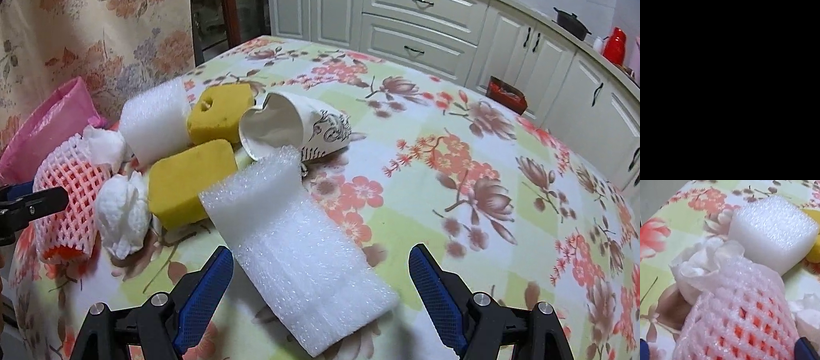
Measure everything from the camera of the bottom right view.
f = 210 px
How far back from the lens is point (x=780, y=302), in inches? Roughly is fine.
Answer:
5 in
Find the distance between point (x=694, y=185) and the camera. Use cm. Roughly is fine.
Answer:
29 cm
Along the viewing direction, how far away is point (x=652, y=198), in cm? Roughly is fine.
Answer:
126 cm
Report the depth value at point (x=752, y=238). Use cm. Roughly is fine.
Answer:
17 cm
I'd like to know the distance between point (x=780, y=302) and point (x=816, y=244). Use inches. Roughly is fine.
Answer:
5 in
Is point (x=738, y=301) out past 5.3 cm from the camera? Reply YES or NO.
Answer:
YES
